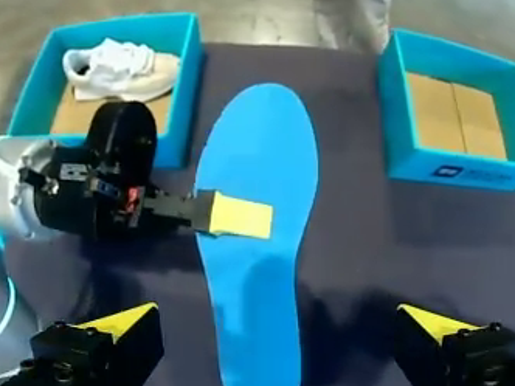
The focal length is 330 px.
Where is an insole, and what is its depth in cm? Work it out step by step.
Location: (259, 158)
Opposite edges: (200, 250), (298, 250)
Apparent size = 298 - 200 = 98 px
Physical size ≈ 6.6 cm
Depth = focal length · physical size / apparent size = 330 · 6.6 / 98 = 22.2 cm
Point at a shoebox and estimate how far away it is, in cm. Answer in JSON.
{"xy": [459, 113], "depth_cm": 71.5}
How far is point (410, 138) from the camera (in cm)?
54.4
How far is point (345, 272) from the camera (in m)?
0.591
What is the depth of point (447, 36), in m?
1.896
